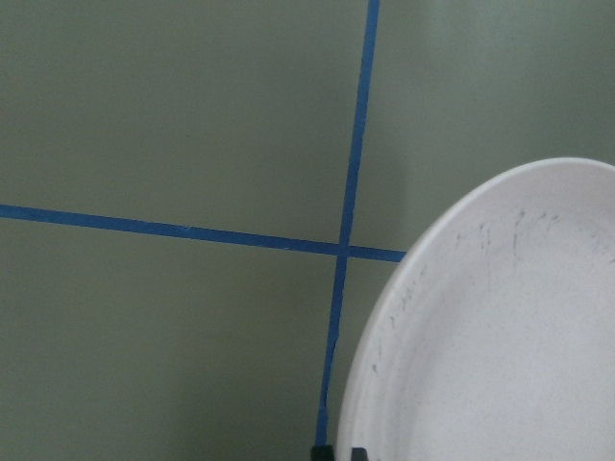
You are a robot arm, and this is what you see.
Let me know the depth of the point at (463,19).
=> 16.0 inches.
whats closer to the camera the point at (86,353) or the point at (491,209)
=> The point at (491,209).
What is the depth value of the point at (37,126)?
=> 13.9 inches.
